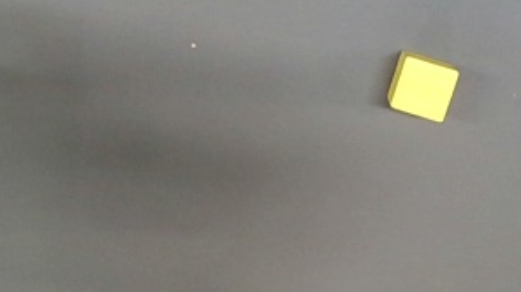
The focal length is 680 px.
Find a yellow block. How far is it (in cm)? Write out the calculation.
Location: (421, 88)
Endpoints: (394, 77), (451, 96)
Size in the image = sqrt((451 - 394)**2 + (96 - 77)**2) = 60 px
Real size ~ 5.3 cm
Distance = focal length * real size / size in the image = 680 * 5.3 / 60 = 60.1 cm
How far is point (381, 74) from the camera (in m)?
0.656
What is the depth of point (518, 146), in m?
0.661
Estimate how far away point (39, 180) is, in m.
0.686
